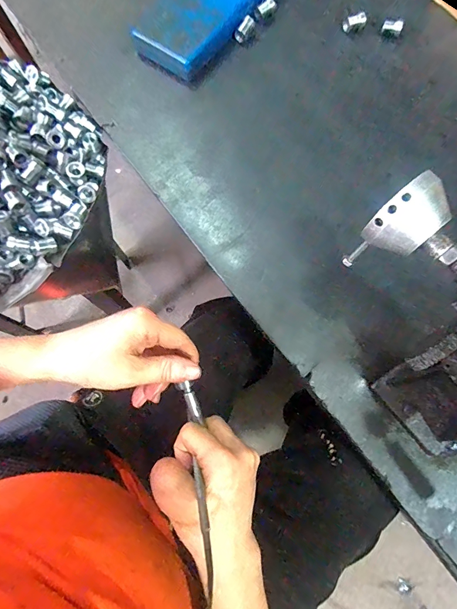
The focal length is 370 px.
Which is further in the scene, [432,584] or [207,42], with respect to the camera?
[432,584]

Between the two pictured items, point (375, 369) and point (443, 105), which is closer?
point (375, 369)

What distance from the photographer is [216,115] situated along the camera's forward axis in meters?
0.44

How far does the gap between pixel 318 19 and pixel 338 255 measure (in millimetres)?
335

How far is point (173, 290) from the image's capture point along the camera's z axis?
1.00 metres

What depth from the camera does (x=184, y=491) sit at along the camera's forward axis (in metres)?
0.27

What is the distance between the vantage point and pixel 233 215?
0.41 m

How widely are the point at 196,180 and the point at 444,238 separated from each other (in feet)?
0.93

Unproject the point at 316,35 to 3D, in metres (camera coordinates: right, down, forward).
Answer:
(0.114, -0.350, 0.478)

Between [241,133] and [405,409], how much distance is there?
351 millimetres

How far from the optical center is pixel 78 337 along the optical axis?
288mm

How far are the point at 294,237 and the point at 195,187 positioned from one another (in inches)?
5.02

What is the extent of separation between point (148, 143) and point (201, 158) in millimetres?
69

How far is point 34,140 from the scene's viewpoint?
0.44m

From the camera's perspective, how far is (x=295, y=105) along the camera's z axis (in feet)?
1.48

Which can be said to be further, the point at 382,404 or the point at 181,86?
the point at 181,86

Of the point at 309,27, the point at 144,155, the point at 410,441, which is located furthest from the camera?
the point at 309,27

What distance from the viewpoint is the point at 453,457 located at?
1.094 feet

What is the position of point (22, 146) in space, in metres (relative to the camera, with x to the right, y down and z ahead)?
(-0.237, -0.183, 0.425)

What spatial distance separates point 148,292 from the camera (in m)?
1.00

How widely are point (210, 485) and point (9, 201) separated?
358mm

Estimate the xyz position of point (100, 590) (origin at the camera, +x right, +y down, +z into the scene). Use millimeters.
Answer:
(-93, 208, 265)

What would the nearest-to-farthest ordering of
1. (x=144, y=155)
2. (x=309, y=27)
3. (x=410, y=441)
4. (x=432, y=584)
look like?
(x=410, y=441), (x=144, y=155), (x=309, y=27), (x=432, y=584)
